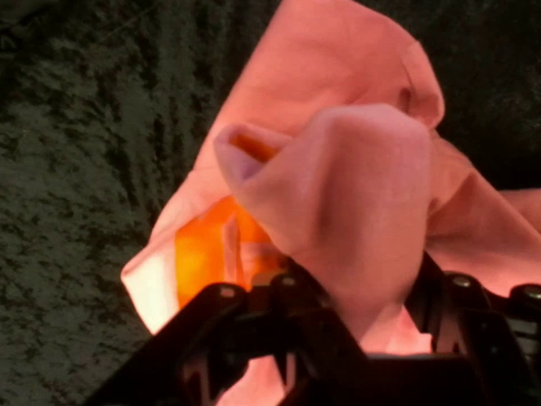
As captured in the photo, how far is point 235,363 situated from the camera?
0.117 meters

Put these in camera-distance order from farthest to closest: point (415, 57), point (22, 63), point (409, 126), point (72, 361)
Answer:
point (72, 361)
point (22, 63)
point (415, 57)
point (409, 126)

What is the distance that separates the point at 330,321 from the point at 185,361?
0.114ft

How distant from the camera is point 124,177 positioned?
191 mm

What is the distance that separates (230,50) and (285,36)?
0.079ft

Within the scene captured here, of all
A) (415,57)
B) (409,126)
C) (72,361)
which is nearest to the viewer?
(409,126)

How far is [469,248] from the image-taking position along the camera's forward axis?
0.165m

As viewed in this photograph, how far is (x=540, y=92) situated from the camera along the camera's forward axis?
159 mm

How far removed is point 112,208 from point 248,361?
0.372 feet

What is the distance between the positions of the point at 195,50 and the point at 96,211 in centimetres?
9.1

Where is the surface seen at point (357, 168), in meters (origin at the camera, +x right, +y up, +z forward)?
(0.027, 0.011, 0.131)

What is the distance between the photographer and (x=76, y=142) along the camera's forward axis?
187 mm

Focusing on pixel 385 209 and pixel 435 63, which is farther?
pixel 435 63

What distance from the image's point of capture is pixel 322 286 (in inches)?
5.50

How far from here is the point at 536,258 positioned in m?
0.159

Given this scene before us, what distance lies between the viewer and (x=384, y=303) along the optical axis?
139mm

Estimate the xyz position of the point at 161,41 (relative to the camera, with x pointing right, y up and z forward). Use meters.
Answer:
(-0.043, 0.064, 0.165)

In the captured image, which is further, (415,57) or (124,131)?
(124,131)

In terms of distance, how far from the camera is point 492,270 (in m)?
0.162

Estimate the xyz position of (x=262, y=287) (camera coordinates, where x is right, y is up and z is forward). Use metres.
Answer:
(-0.003, -0.027, 0.132)

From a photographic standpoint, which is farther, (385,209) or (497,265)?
(497,265)

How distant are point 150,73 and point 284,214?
85mm

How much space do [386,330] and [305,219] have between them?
5.0cm
